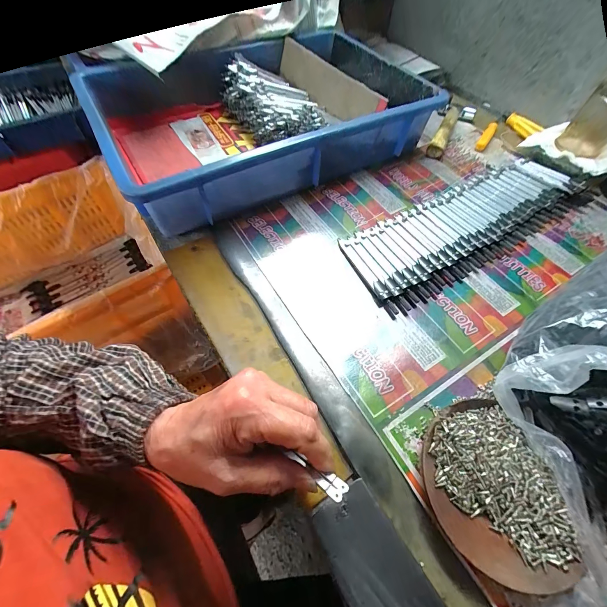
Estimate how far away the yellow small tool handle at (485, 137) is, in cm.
47.8
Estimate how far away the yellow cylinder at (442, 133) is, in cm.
47.6
